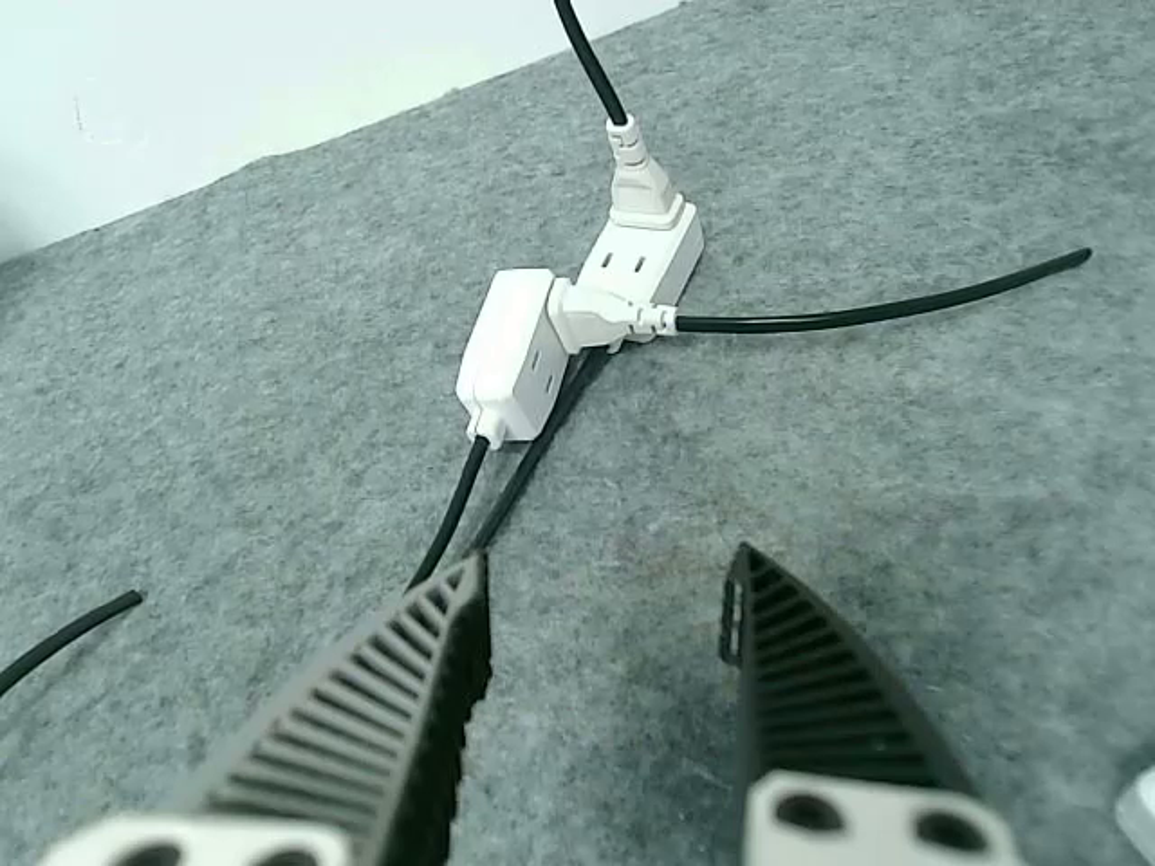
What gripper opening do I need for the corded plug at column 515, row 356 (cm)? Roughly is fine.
That'd be about 3 centimetres.
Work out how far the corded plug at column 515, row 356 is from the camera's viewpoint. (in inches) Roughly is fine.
Approximately 9 inches.
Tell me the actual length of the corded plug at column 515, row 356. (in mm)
Roughly 56 millimetres at its longest.
